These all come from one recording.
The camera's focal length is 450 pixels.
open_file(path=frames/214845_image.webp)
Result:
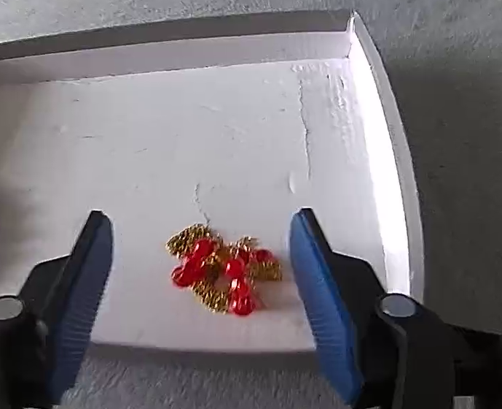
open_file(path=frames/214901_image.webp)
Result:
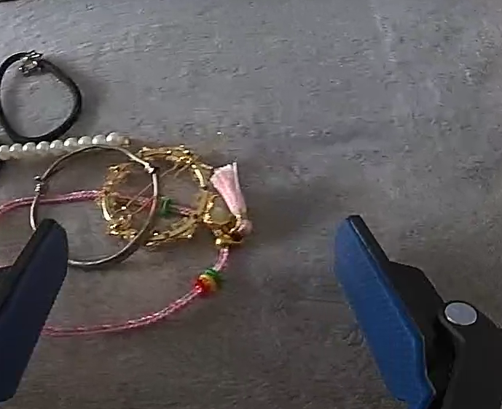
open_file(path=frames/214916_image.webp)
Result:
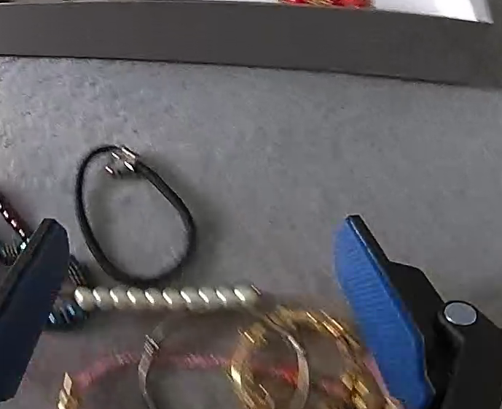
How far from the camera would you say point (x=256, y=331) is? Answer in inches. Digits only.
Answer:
5.4
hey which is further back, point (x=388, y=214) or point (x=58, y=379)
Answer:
point (x=388, y=214)
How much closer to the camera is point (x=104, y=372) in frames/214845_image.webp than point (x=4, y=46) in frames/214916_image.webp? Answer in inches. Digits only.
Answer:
1.1
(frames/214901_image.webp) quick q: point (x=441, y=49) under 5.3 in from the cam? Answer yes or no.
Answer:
No
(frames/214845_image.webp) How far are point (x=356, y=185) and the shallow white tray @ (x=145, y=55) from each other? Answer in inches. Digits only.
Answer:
6.1
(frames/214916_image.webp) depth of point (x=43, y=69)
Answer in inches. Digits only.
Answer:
8.1
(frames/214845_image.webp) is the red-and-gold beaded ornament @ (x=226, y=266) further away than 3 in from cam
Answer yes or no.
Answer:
Yes
